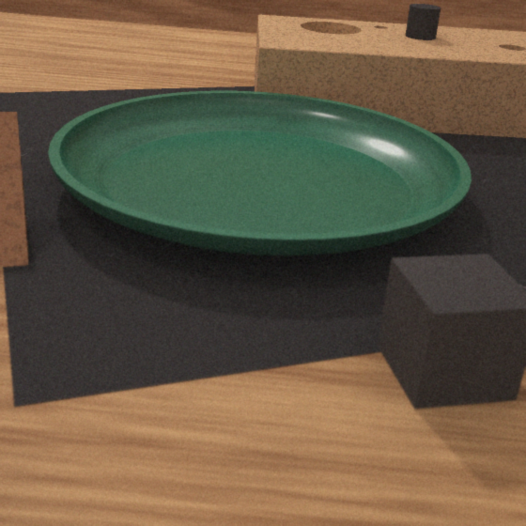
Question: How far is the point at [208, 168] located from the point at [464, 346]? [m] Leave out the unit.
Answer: 0.163

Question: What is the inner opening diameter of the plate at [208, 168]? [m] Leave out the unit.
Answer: 0.158

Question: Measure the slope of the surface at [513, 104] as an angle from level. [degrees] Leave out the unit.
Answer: 90

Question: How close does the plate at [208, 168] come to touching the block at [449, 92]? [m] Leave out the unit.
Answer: 0.008

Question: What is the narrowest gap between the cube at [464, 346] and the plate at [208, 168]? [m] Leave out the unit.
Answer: 0.033

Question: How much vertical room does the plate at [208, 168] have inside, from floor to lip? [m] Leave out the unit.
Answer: 0.014

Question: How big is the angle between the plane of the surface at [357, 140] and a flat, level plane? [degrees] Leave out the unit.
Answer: 26

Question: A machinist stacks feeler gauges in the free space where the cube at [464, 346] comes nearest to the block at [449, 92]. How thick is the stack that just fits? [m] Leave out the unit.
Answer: 0.197

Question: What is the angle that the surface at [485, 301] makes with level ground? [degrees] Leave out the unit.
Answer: 0

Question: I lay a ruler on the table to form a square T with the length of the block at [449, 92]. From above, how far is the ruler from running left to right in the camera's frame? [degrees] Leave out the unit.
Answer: 87

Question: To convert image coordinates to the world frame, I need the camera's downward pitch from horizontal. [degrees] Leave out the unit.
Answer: 28

